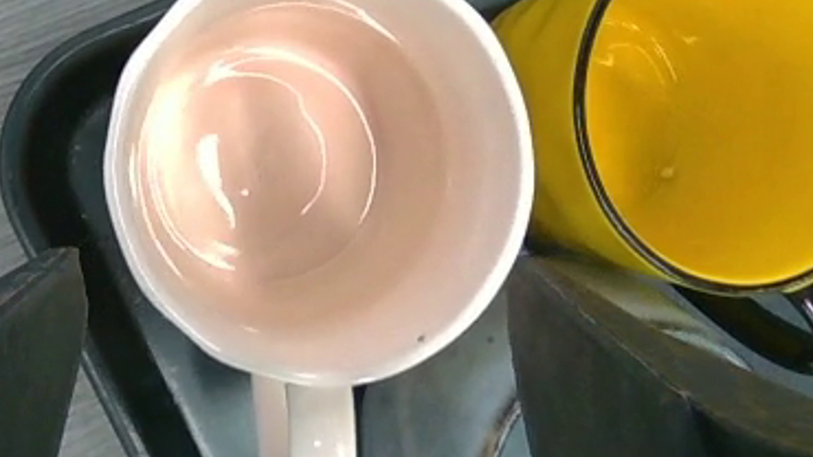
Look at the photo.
Question: Is the fingertip distance to the yellow cup located at (713, 71) shorter than 100 mm? Answer yes or no.
Answer: no

Question: Is the fingertip distance to the cream-white cup located at (313, 60) shorter than 230 mm? Answer yes or no.
Answer: yes

